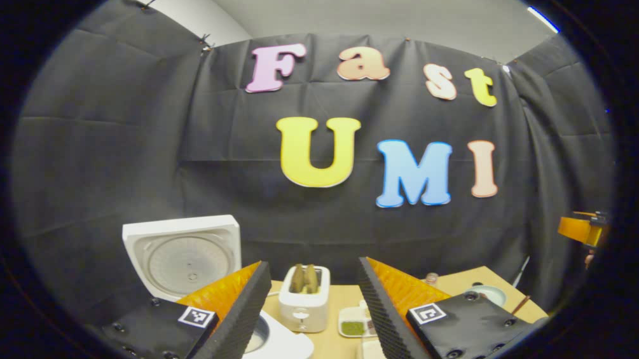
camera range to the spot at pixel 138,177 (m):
0.613
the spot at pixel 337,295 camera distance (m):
0.699
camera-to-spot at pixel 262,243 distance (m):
0.871
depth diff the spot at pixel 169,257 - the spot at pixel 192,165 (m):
-0.578
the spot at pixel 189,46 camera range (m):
0.756
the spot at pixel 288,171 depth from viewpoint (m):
0.864
